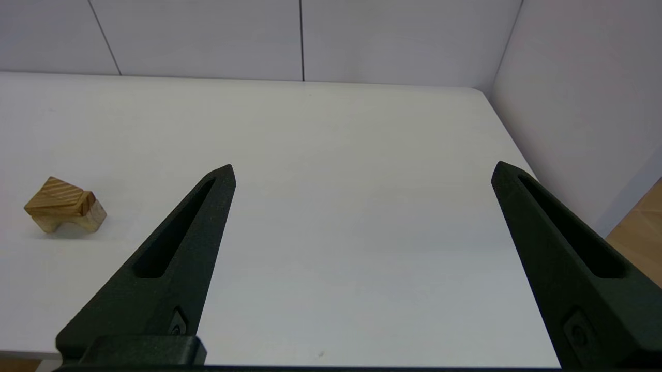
- Compared to 0.12 m, is the light arched block seen at x=90, y=220 wider?
= no
- Let me know the depth of the light arched block seen at x=90, y=220. (Unit: m)
= 0.379
- Give me the depth of the triangular block seen at x=55, y=198. (Unit: m)
= 0.367
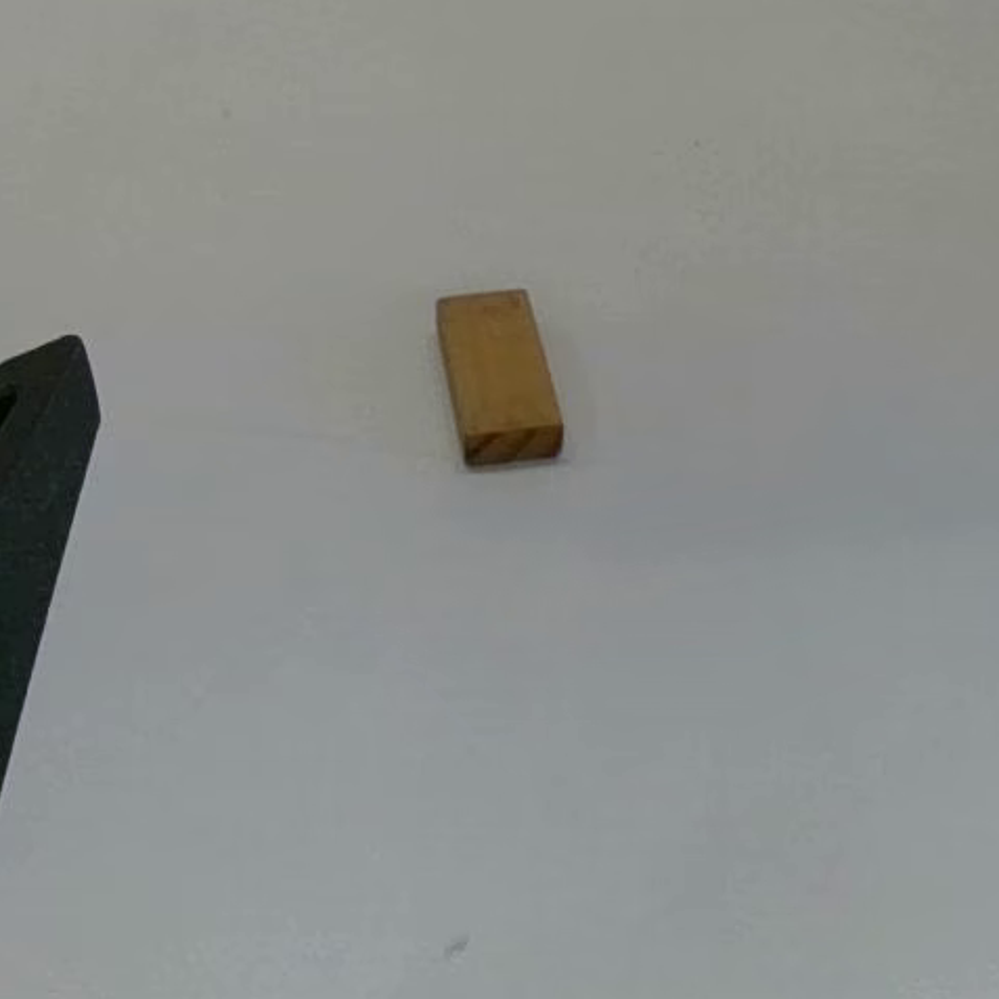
- Compared to 0.05 m, is the rectangular block wider?
= no
- Let me know the depth of the rectangular block. (Unit: m)
= 0.399
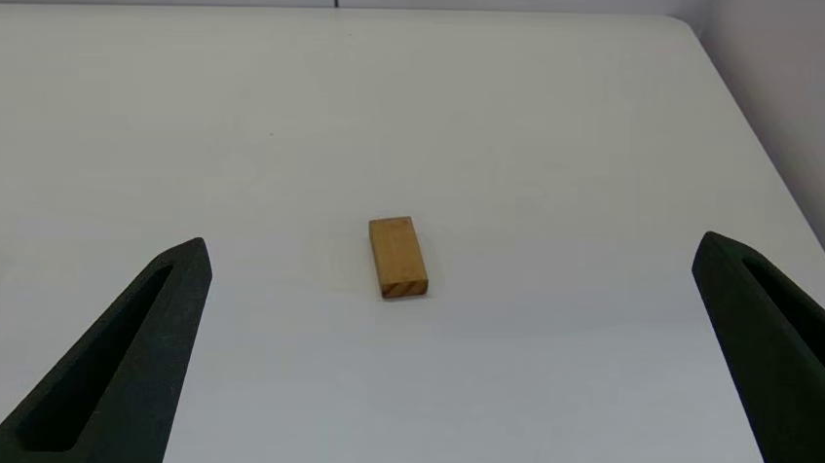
- Compared to 0.075 m, is the flat rectangular block wider?
= no
- Let me know the depth of the flat rectangular block. (Unit: m)
= 0.399
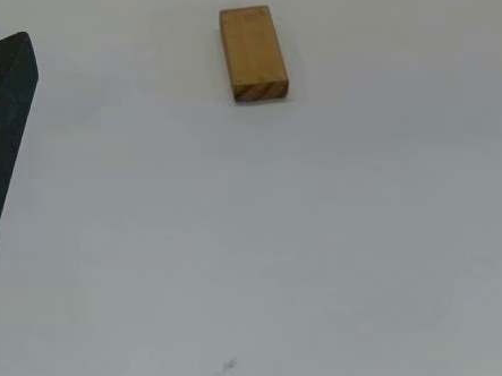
- Compared to 0.01 m, is the rectangular building block wider?
= yes
- Let me know the depth of the rectangular building block. (Unit: m)
= 0.399
